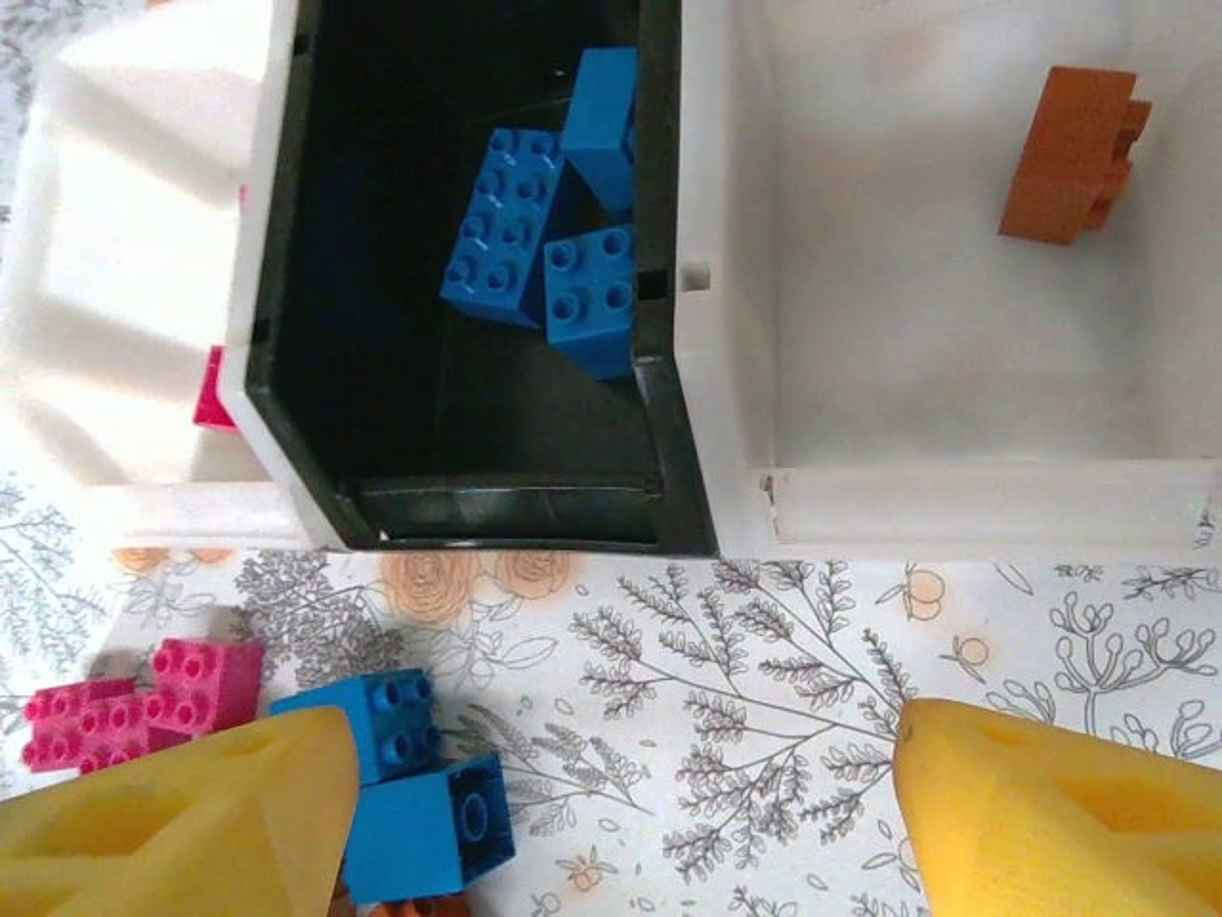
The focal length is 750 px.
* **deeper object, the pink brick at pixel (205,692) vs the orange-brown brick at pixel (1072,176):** The pink brick
